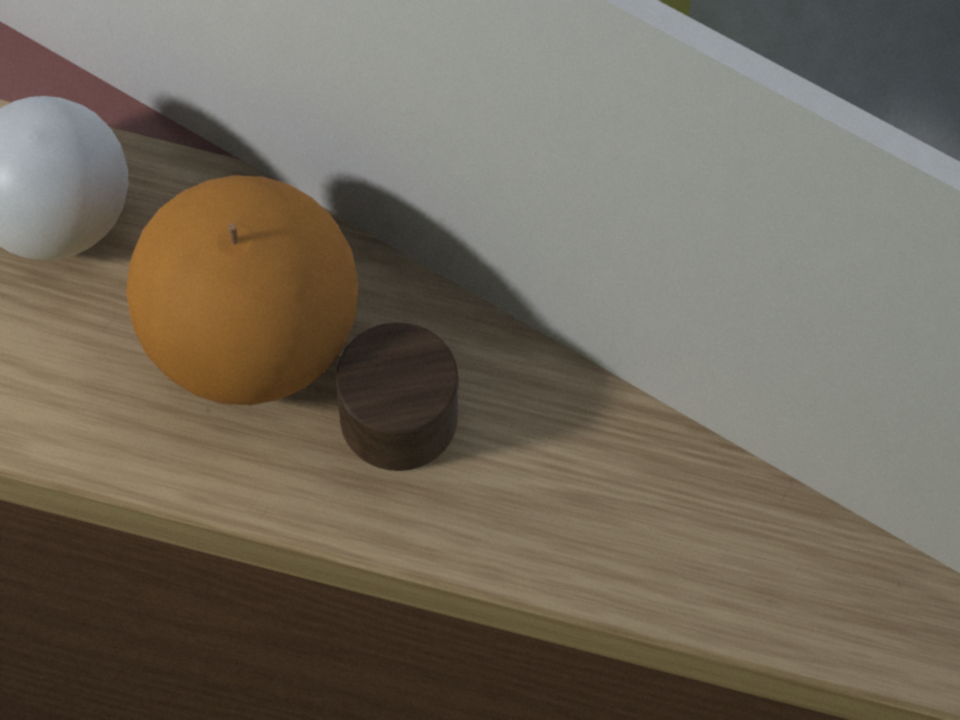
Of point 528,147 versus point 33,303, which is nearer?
point 528,147

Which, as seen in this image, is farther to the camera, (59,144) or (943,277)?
(59,144)

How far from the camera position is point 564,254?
77.9 cm

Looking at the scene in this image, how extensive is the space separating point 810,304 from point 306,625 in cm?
102.9

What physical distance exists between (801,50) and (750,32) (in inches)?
0.79

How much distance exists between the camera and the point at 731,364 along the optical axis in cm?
77.5

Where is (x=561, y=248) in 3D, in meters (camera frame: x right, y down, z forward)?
(0.026, -0.036, 0.776)

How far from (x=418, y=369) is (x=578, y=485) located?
70 mm

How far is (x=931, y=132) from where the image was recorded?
87.3cm

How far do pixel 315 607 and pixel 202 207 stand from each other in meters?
0.95

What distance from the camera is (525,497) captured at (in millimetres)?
815

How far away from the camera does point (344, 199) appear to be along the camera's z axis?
2.768ft

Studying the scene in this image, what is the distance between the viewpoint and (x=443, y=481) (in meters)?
0.82

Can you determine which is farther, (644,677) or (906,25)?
(644,677)

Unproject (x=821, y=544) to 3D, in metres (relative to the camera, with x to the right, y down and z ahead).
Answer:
(0.115, 0.062, 0.809)

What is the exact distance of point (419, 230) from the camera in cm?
82.9

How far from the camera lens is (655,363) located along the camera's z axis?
80.7 cm
